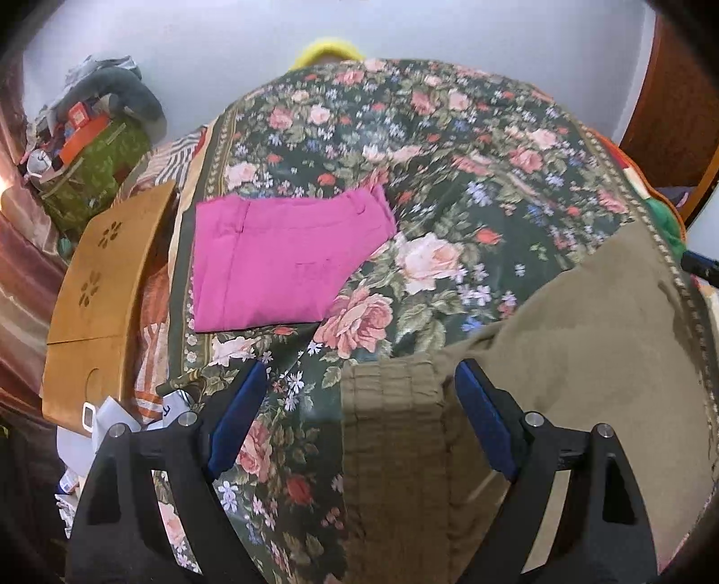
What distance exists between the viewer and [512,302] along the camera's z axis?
0.642ft

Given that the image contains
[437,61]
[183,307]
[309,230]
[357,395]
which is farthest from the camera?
[437,61]

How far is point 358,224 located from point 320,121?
242 mm

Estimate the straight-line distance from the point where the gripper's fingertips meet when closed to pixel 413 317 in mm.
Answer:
75

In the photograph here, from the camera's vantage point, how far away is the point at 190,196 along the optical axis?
1.220ft

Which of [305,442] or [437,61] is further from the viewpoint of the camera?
[437,61]

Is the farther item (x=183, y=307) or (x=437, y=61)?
(x=437, y=61)

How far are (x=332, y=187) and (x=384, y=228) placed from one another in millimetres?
143

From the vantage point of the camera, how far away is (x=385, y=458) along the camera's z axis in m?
0.11

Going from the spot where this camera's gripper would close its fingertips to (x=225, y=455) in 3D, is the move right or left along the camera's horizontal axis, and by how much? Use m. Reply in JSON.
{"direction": "left", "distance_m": 0.040}

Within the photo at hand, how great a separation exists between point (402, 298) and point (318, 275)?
0.410ft

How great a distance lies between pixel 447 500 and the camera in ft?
0.32

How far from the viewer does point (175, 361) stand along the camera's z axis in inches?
9.33

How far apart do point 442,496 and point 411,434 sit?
0.119ft

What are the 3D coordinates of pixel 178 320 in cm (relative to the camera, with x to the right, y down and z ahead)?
(-20.4, 3.4, 26.1)

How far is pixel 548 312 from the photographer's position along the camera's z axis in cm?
15.9

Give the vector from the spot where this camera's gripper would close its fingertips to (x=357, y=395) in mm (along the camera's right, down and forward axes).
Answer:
(-1, 19, 4)

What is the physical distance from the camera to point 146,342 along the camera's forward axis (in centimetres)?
32.5

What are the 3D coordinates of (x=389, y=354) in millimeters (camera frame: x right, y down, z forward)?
(20, 44, 185)

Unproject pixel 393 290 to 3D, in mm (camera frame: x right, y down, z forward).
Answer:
(26, 0, 211)

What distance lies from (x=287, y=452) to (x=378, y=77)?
0.61 metres

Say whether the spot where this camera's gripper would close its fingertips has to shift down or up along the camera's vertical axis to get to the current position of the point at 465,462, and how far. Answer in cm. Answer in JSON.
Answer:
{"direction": "down", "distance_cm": 4.6}

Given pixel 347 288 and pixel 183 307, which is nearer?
pixel 347 288

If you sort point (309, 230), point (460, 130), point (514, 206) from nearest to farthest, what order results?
point (514, 206) < point (309, 230) < point (460, 130)

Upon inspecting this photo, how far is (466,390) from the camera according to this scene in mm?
97

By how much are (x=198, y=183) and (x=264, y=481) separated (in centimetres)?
43.2

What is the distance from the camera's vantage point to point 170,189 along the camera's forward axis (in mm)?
448
